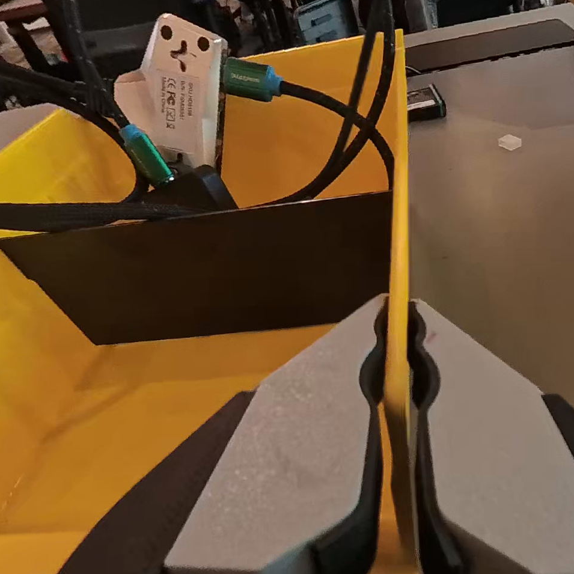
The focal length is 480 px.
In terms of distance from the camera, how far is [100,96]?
28.9 cm

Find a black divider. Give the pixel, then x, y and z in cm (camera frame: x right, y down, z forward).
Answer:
(212,264), at (-3.1, -0.9, 25.0)

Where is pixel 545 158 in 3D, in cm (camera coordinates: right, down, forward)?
(19.9, -9.9, 34.9)

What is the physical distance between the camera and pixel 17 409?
0.26 meters

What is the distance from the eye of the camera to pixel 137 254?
255mm

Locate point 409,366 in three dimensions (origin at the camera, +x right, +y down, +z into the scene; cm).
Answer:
(3.2, 2.1, 11.8)

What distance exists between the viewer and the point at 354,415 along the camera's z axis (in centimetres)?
8.8

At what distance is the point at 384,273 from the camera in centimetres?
23.2

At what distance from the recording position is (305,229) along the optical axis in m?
0.23

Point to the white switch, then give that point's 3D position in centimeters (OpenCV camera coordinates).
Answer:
(178,101), at (-5.2, -9.6, 29.6)

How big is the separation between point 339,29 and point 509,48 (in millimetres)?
201

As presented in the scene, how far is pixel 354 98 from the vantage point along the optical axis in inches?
9.88

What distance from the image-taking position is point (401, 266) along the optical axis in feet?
0.45
